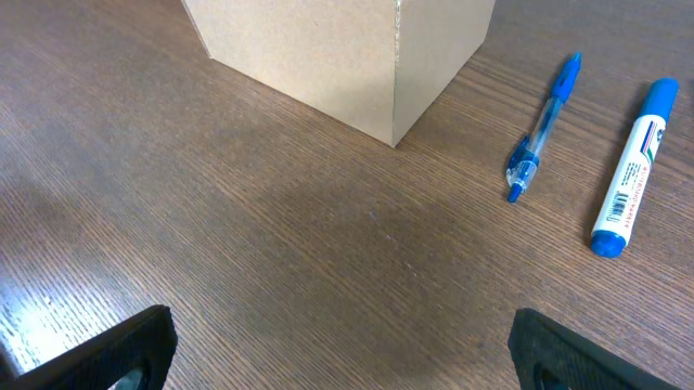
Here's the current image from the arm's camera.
distance gripper fingertips→the blue marker @ (613, 228)?
Options: 16 cm | 77 cm | 35 cm

16 cm

Lateral shift needed to align the end effector with the pen @ (524, 161)?
Options: right by 11 cm | left by 11 cm

right by 11 cm

Going 30 cm along the direction the fingers point: short of the pen @ (524, 161) still?
Options: Yes | No

No

